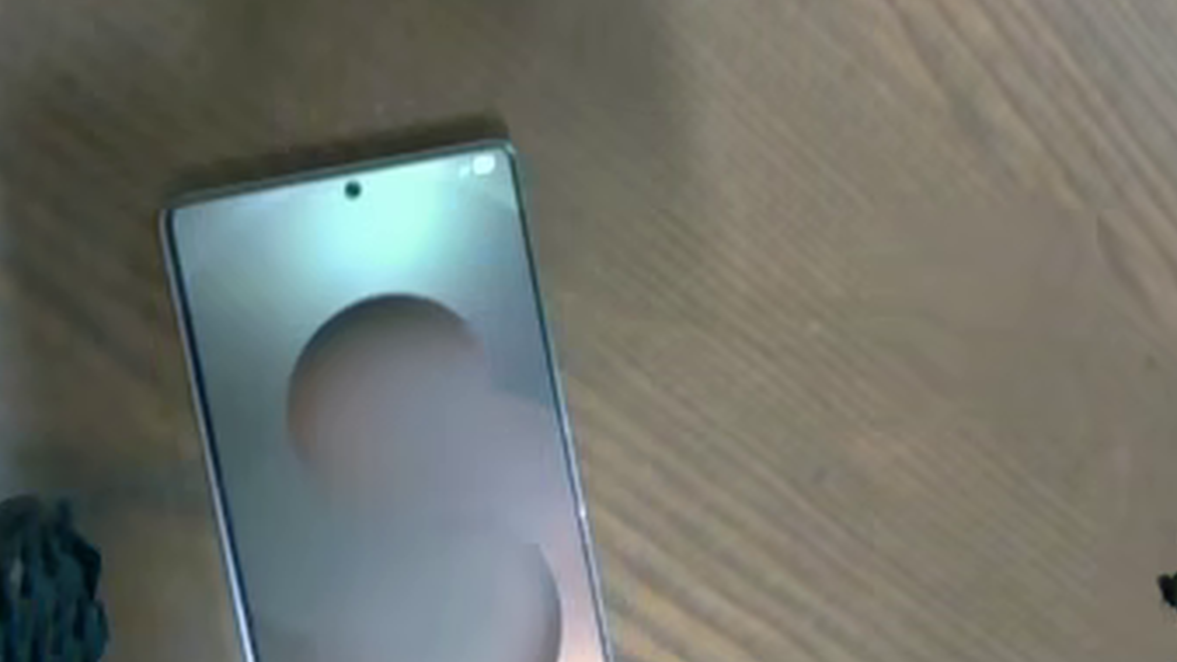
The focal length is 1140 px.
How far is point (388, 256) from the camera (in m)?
0.24
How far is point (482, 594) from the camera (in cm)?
25.2
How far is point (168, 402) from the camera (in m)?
0.23
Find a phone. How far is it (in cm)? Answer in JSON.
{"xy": [353, 270], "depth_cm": 23.9}
